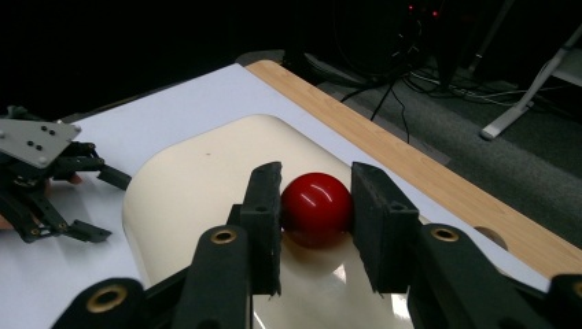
> how far apart pixel (309, 128) and pixel (345, 248)
Measure in mm. Leave out the unit.
392
> how far apart pixel (87, 110) and pixel (221, 84)
Measure in mm. Leave out the unit.
907
> how far apart pixel (203, 122) and pixel (396, 254)
Measure in mm. Leave out the unit.
457
> camera to pixel (87, 110) distance pls
Measure in mm. Leave out the unit.
1172
> Please tell me the depth of pixel (203, 122) as seen from the camera. Measure in mm. Leave out the unit.
491
> Is pixel (221, 84) less than 300 mm out from the lens?
No
> Give the depth of pixel (396, 254) relative to the camera. Measure in mm. Leave out the unit.
77
